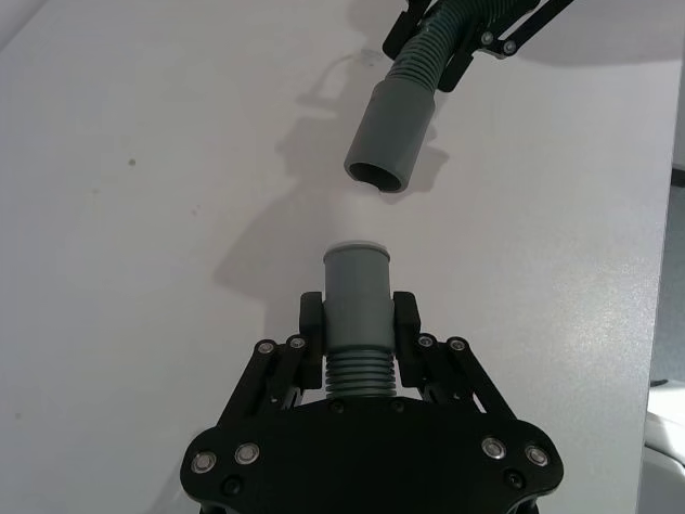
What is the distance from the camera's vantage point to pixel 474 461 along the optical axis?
93 millimetres

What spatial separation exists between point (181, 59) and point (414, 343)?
0.293m

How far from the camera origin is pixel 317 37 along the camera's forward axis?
1.125 feet

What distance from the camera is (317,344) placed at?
0.479ft

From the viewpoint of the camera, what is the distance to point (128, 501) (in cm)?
18.2

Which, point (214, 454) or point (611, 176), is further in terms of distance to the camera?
point (611, 176)

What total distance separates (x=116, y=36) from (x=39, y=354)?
0.832 feet

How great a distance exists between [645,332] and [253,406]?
8.72 inches

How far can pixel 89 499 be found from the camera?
0.181 meters

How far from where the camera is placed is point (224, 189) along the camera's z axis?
266 mm

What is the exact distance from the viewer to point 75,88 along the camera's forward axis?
0.301 m

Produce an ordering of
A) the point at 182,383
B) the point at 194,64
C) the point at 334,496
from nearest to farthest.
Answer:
the point at 334,496 < the point at 182,383 < the point at 194,64

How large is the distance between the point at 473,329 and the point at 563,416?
60 mm

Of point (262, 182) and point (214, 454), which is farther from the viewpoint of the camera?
point (262, 182)

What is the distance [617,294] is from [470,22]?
171mm

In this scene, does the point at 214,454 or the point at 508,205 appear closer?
the point at 214,454

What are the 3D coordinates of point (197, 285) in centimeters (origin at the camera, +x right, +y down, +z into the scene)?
(-7.9, 1.6, 23.3)

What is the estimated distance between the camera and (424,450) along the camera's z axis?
0.095 m

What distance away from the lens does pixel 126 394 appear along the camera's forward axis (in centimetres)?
20.3

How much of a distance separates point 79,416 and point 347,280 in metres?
0.147

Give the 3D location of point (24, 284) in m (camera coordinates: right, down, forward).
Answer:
(-0.171, 0.015, 0.227)

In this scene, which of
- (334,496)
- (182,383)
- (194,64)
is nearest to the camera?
(334,496)

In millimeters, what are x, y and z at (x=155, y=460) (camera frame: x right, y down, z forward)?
(-84, 92, 191)
